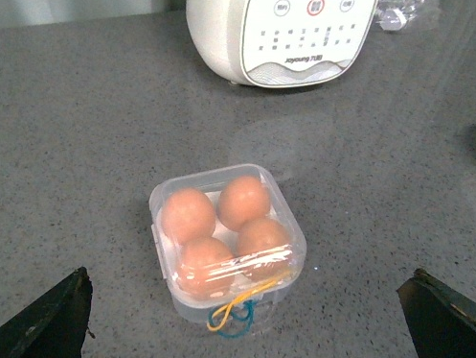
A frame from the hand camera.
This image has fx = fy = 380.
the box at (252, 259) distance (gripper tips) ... 5.9 inches.
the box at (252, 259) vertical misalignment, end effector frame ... Down: 3.5 inches.
